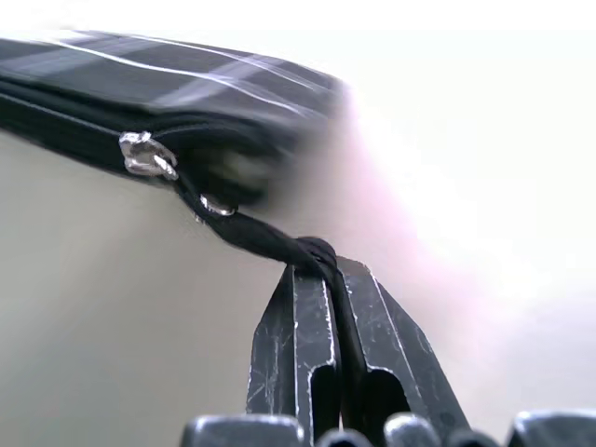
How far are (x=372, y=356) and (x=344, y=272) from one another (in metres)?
0.020

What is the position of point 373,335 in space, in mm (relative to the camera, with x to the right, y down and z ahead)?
(14, 19, 63)

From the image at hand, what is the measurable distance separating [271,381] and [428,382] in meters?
0.025

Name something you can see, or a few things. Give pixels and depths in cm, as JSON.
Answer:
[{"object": "black pull strap", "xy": [265, 237], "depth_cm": 8.1}, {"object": "zipper slider", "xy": [142, 155], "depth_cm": 8.9}]

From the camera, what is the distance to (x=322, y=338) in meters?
0.061

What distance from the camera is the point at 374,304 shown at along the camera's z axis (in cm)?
6.9

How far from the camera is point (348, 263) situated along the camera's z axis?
0.257ft

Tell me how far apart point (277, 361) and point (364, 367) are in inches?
0.55

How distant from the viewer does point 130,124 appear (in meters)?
0.094

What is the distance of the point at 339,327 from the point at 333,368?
10 millimetres

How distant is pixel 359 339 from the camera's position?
62 mm

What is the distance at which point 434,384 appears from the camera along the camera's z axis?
58mm

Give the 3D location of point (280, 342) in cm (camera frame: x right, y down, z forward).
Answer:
(-0.2, 2.0, 6.2)

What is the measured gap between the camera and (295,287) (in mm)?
71

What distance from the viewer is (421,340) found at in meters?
0.064
